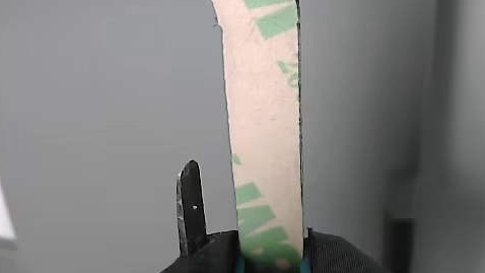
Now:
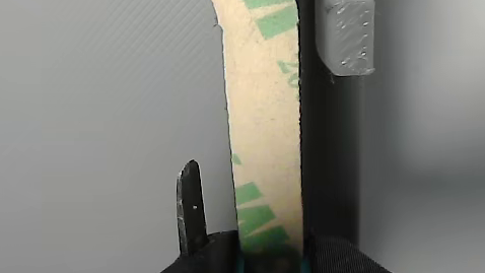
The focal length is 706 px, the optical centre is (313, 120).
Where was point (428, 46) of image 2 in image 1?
out of view
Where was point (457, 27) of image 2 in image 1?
out of view
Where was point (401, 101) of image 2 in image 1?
[466, 36]
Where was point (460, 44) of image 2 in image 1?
out of view
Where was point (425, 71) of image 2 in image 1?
out of view
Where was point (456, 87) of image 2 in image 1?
out of view
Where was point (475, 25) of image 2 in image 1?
out of view
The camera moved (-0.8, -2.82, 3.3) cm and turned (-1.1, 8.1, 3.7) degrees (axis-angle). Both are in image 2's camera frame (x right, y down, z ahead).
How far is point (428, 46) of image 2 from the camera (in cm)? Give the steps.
Match in image 1: out of view, so can't triangulate
Depth ~ 18.0 cm
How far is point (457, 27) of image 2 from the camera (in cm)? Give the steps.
Match in image 1: out of view, so can't triangulate
Depth ~ 17.7 cm
